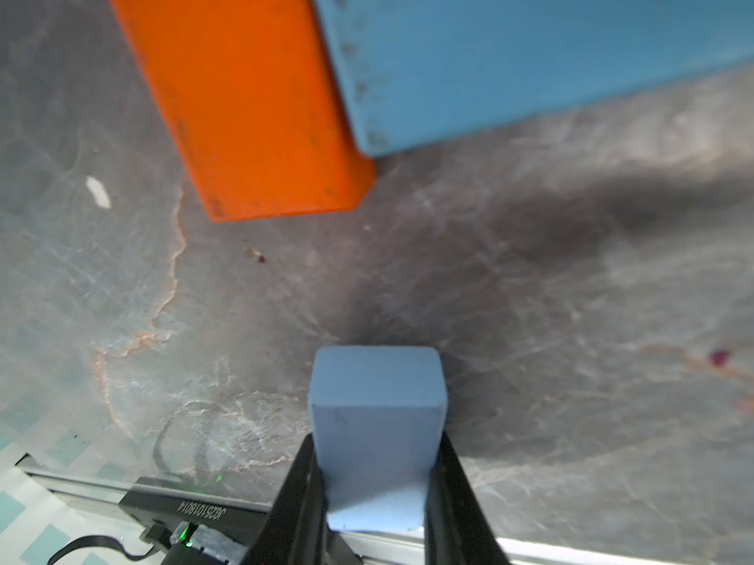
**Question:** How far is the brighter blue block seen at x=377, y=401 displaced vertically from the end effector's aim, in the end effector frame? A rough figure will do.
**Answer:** 0.04 m up

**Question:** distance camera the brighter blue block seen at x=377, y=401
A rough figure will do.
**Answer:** Approx. 0.07 m

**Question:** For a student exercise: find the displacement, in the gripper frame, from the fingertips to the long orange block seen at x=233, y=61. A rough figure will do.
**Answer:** 0.02 m to the left, then 0.09 m up, then 0.01 m back

